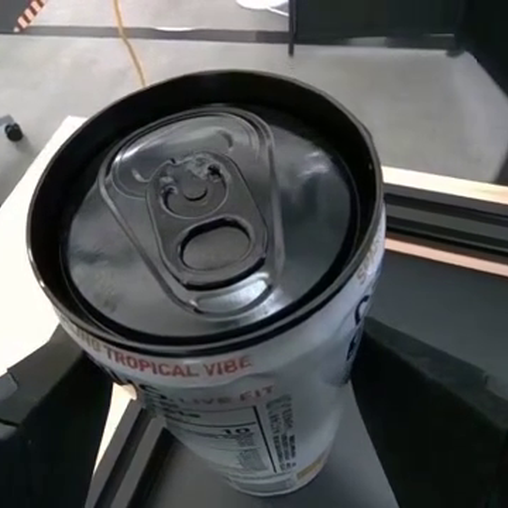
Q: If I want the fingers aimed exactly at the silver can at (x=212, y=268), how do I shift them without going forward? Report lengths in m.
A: left by 0.007 and up by 0.033
